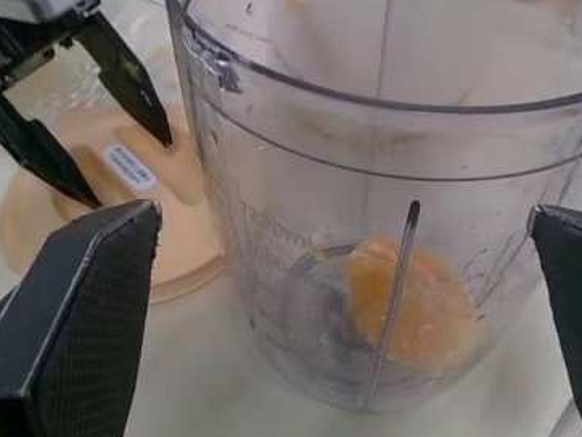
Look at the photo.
The scene depth at the spot at pixel (44, 39) is 259 mm.
In camera coordinates, the spot at pixel (180, 322) has a depth of 284 mm.
The spot at pixel (137, 66) has a depth from the camera of 309 mm.
The spot at pixel (63, 431) lies at roughly 63 mm from the camera.
From where the picture was taken, the spot at pixel (4, 259) is about 306 mm away.
A straight line from the spot at pixel (180, 322) to the spot at pixel (137, 66) would be 127 mm long.
The range from the camera to the spot at pixel (45, 161) is 286 mm.
